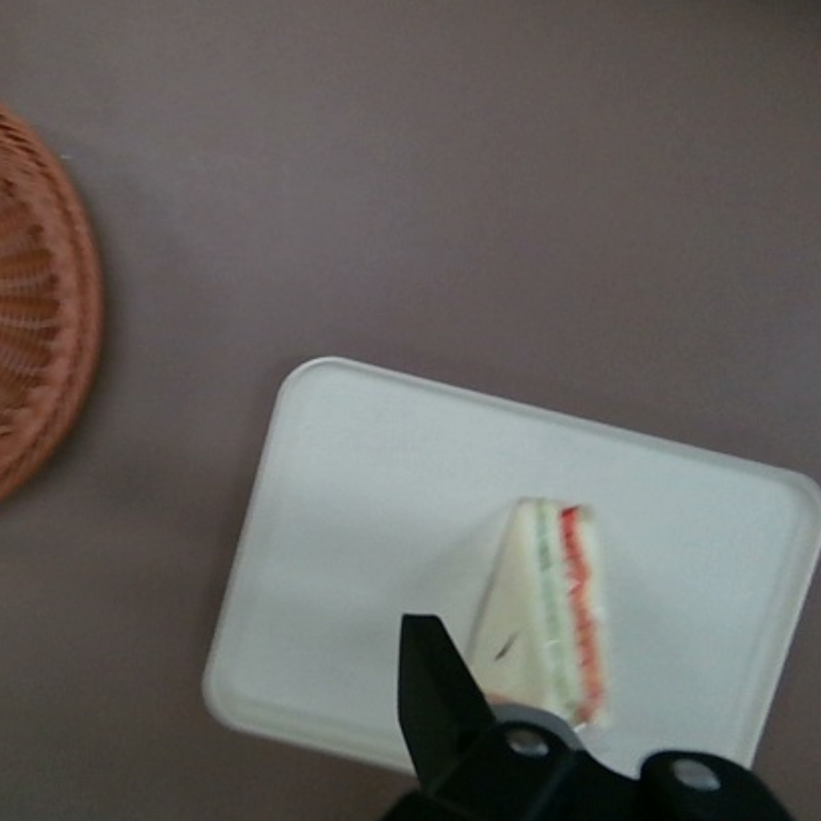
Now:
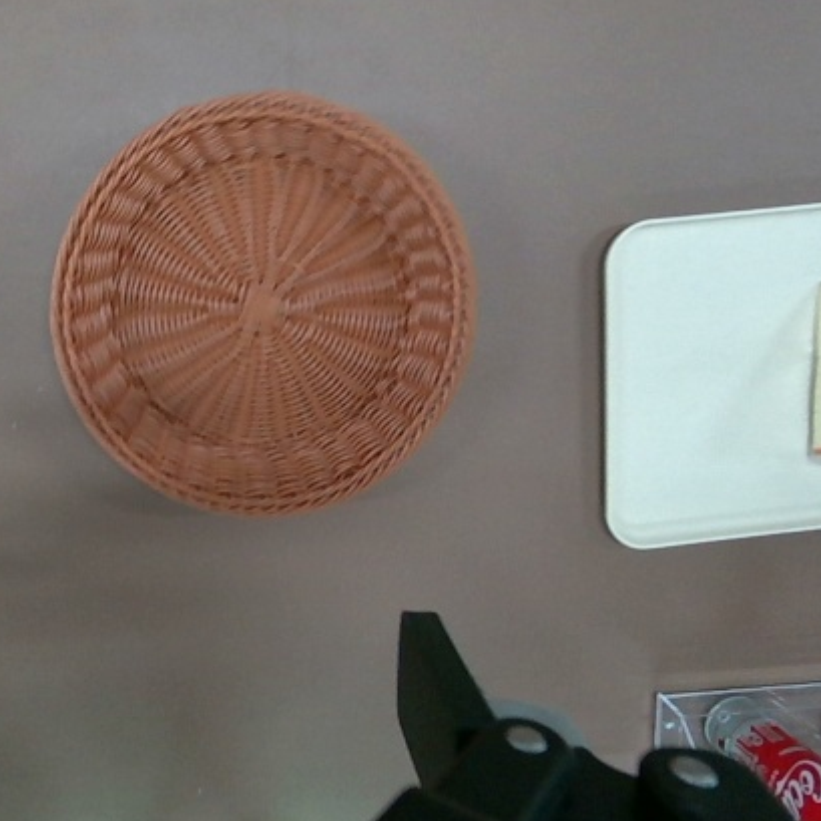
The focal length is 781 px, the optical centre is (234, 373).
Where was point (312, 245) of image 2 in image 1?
out of view
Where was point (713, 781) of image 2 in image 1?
on the gripper
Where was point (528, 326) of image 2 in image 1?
[185, 429]
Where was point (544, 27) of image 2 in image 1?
[292, 118]
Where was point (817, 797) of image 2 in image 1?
out of view
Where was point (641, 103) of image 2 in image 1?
[373, 233]
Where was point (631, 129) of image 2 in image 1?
[355, 256]
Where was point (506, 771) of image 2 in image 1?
on the gripper
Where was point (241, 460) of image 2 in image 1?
out of view
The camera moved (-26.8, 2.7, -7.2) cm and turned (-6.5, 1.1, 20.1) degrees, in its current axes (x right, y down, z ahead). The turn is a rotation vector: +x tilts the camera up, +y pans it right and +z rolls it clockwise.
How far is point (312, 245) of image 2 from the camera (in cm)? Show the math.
Same point in image 1: out of view, so can't triangulate
Depth: about 57.3 cm
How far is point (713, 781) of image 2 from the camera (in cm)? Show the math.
Same point in image 1: it moves with the camera, so can't triangulate
Depth: about 9.2 cm
